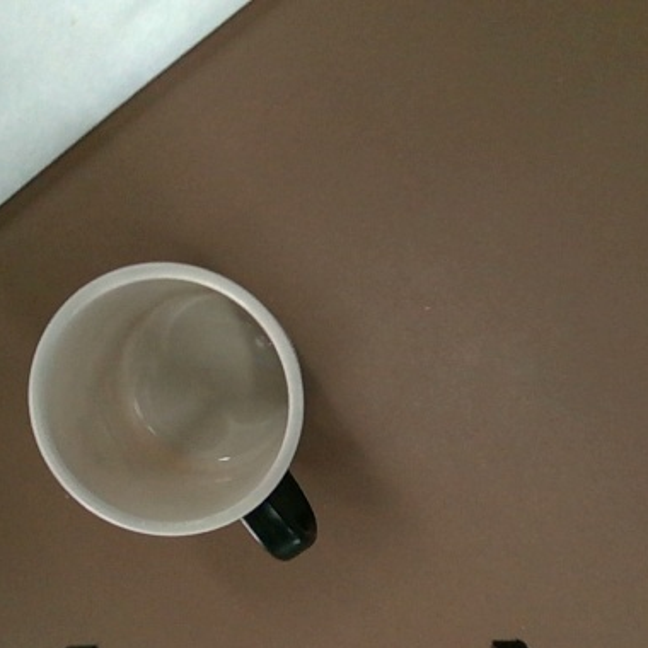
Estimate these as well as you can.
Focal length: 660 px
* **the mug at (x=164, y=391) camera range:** 0.312 m
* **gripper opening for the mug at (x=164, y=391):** 0.098 m
